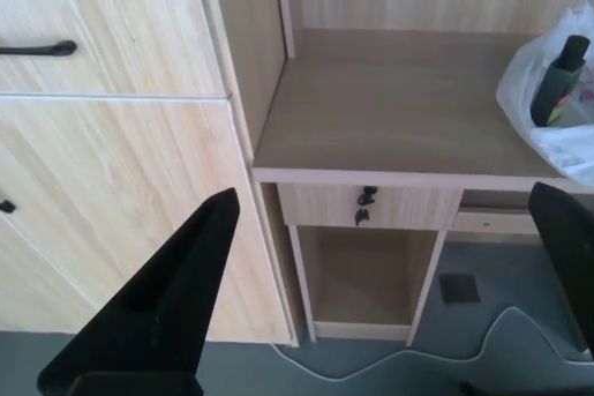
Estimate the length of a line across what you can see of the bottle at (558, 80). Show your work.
Real size ≈ 4.6 cm
Edge pixels: (545, 74), (573, 87)
Apparent size = √((573 − 545)² + (87 − 74)²) = 31 px
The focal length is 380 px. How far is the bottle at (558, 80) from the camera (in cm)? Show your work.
Distance from the camera = focal length × real size / apparent size = 380 × 4.6 / 31 = 56.4 cm
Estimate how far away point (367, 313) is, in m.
1.001
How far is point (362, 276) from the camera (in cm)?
106.9
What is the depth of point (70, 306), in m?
0.878
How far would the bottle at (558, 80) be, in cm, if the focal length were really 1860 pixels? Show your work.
Distance from the camera = focal length × real size / apparent size = 1860 × 4.6 / 31 = 276.0 cm
